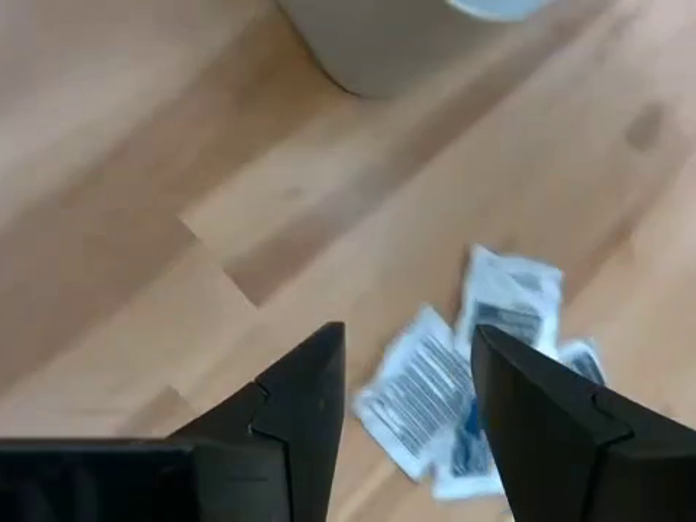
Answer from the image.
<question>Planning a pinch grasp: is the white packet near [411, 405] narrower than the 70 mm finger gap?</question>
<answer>yep</answer>
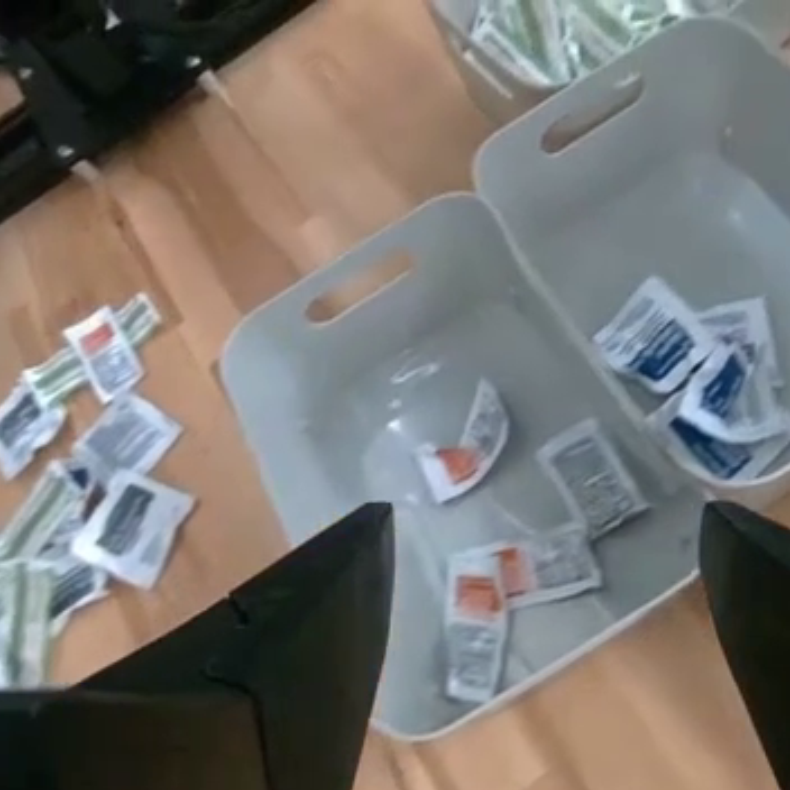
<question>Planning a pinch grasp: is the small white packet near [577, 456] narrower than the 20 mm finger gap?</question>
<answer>nope</answer>
